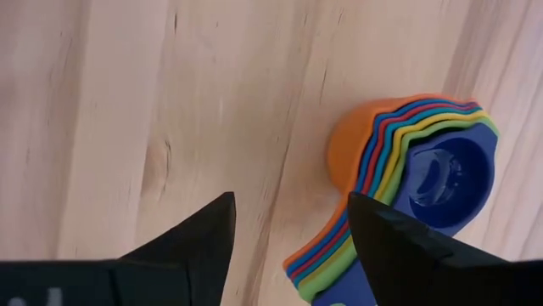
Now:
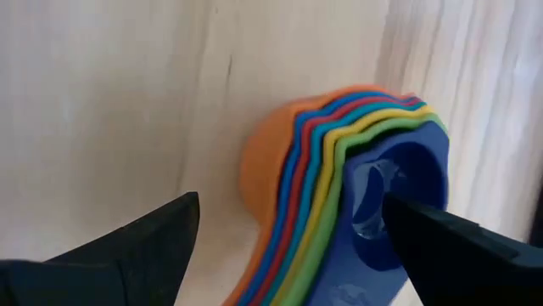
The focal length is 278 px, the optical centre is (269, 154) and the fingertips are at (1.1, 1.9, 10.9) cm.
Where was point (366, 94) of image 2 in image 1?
[431, 101]
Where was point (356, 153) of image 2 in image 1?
[417, 144]
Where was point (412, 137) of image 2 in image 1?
[463, 134]
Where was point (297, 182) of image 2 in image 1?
[373, 161]
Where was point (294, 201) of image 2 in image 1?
[370, 175]
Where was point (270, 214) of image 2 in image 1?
[353, 180]
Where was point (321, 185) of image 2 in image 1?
[390, 165]
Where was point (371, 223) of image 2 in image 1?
[428, 194]
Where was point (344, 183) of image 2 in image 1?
[406, 164]
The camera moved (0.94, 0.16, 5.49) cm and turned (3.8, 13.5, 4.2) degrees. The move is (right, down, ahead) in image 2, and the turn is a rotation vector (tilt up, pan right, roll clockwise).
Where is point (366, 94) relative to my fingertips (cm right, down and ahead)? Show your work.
In image 1: (431, 101)
Lens distortion: small
With the camera's turn undone = (431, 101) rotated by (-3.8, -13.5, -4.2) degrees = (348, 116)
Shift in y = 116 - 94 = 22 px
Pixels from centre = 116 - 154 = -38 px
Depth = (focal length * move down - pixels from centre * move ahead) / shift = (278 * 0.16 - (-38) * 5.49) / 22 = (44.48 - (-208.62)) / 22 = 253.1 / 22 = 11.5 cm
Right of the camera = (x - centre x) * depth / focal length = (366 - 269) * 11.5 / 278 = 4.0 cm
Down from the camera = (y - centre y) * depth / focal length = (94 - 154) * 11.5 / 278 = -2.5 cm
From the fingertips = (right, down, depth) - fingertips = (4.0, -2.5, 11.5) - (1.1, 1.9, 10.9) = (2.9, -4.4, 0.6) cm
Between the fingers? no
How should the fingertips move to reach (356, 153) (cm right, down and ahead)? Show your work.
In image 1: (417, 144)
Lens distortion: small
With the camera's turn undone = (417, 144) rotated by (-3.8, -13.5, -4.2) degrees = (341, 155)
Shift in x = 341 - 356 = -15 px
Pixels from centre = 341 - 269 = 72 px
Depth = (focal length * move right - pixels from centre * move ahead) / shift = (278 * 0.94 - 72 * 5.49) / (-15) = (261.32 - 395.28) / (-15) = -133.96 / (-15) = 8.9 cm
Right of the camera = (x - centre x) * depth / focal length = (356 - 269) * 8.9 / 278 = 2.8 cm
Down from the camera = (y - centre y) * depth / focal length = (153 - 154) * 8.9 / 278 = 0.0 cm
From the fingertips = (right, down, depth) - fingertips = (2.8, 0.0, 8.9) - (1.1, 1.9, 10.9) = (1.7, -1.9, -2.0) cm
Between the fingers? no
